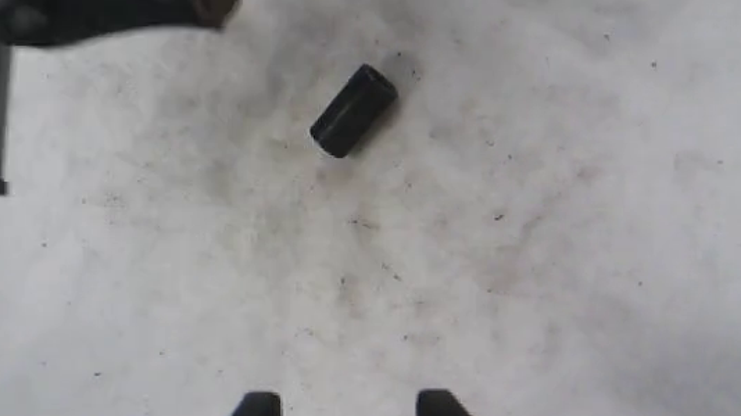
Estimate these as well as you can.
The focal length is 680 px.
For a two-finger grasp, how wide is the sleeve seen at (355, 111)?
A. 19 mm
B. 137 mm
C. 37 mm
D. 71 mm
A.
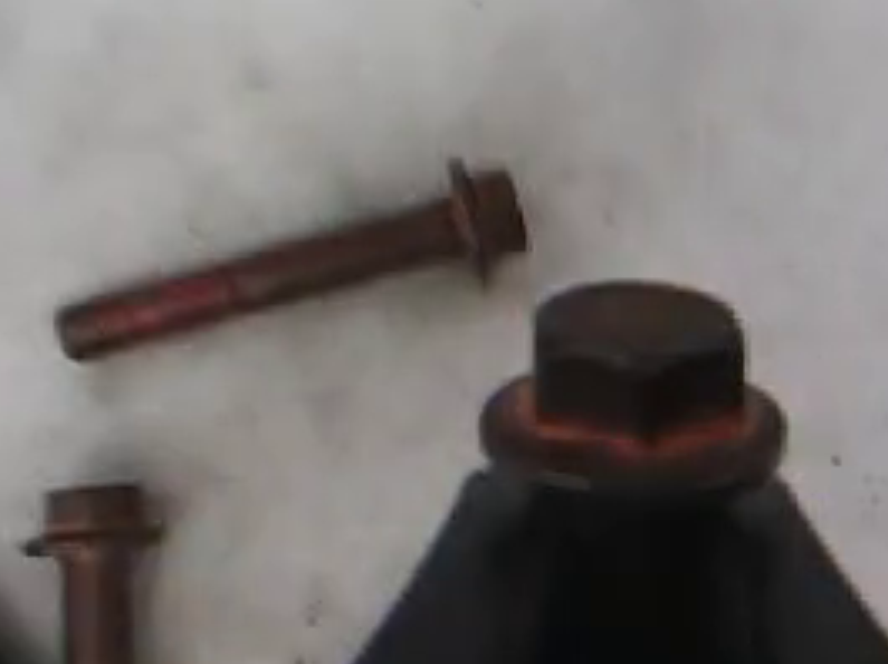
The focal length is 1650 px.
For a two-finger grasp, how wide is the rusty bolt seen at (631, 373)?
17 mm
